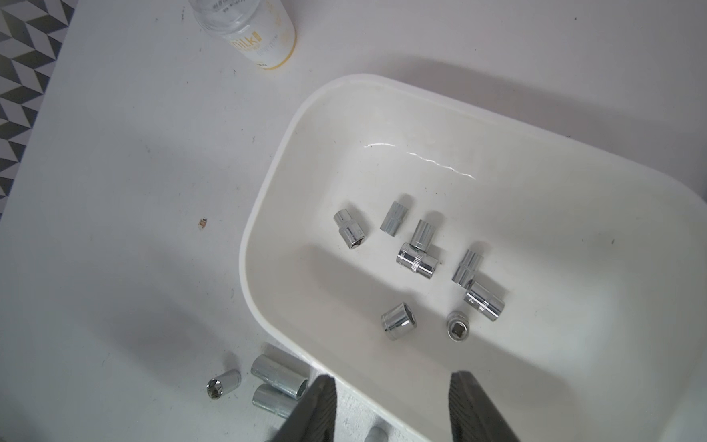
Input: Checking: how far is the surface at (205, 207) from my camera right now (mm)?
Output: 278
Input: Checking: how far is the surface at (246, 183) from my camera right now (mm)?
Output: 264
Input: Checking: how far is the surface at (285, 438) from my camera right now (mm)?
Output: 62
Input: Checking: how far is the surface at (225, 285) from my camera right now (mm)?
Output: 260
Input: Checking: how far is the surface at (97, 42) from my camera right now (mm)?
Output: 374
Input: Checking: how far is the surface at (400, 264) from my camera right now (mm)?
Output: 206
